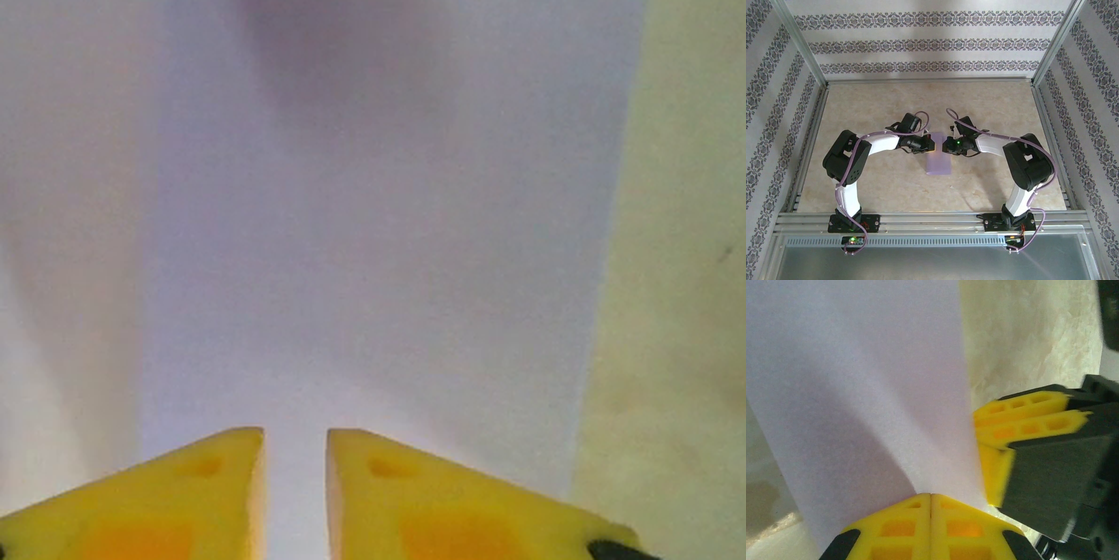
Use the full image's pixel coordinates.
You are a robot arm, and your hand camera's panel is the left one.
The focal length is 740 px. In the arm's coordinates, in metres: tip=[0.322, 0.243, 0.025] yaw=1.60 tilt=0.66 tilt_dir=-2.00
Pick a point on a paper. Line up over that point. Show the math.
Paper: pixel (387, 103)
Going straight down, the gripper lands at: (362, 414)
Gap right in the picture ≈ 0.003 m
Gap up in the picture ≈ 0.045 m
Picture right, in the arm's axes = (cos(yaw), sin(yaw)) = (cos(1.60), sin(1.60)) = (-0.029, 1.000)
Picture up, in the arm's axes = (-sin(yaw), cos(yaw)) = (-1.000, -0.029)
Move = gap right × picture right + gap up × picture up = 0.003 × (-0.029, 1.000) + 0.045 × (-1.000, -0.029) = (-0.045, 0.002) m
Target = tip + move = (0.322, 0.243) + (-0.045, 0.002) = (0.277, 0.245) m
Distance to move = √((-0.045)² + 0.002²) = 0.045 m
Lined up already (within 0.02 m)? 0.045 ≥ 0.02, so no
